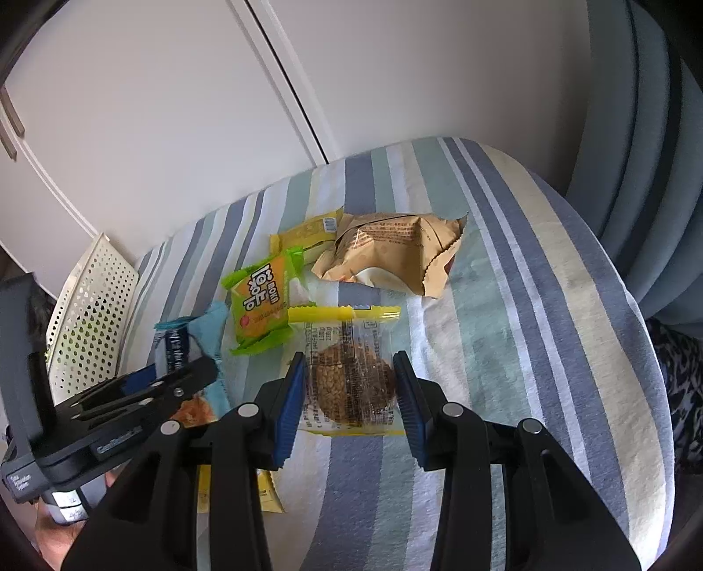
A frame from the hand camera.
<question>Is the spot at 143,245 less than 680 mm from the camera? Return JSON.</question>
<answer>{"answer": true}</answer>
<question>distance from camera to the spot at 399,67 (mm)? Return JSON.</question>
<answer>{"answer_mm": 221}</answer>
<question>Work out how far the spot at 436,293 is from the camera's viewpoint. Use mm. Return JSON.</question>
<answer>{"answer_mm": 165}</answer>
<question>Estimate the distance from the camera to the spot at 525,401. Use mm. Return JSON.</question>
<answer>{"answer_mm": 119}</answer>
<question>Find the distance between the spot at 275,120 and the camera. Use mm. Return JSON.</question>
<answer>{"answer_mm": 264}</answer>
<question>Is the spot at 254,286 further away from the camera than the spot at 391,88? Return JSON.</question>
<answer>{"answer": false}</answer>
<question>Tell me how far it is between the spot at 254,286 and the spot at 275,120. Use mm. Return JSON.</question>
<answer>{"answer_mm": 206}</answer>
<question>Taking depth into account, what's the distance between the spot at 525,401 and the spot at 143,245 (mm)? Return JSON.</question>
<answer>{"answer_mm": 551}</answer>
